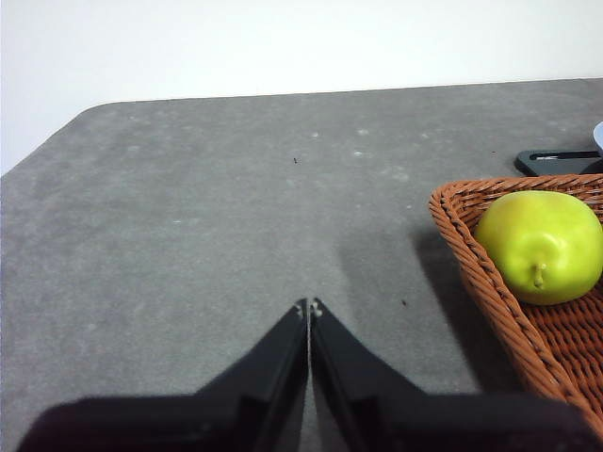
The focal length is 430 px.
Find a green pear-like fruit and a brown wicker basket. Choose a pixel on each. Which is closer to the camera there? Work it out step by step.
Green pear-like fruit: pixel (541, 237), depth: about 23.5 cm
Brown wicker basket: pixel (539, 353), depth: about 18.8 cm
Depths: 18.8 < 23.5
Closer to the camera: brown wicker basket
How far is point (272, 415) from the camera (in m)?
0.077
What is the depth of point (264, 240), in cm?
37.3
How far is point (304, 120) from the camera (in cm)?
62.5
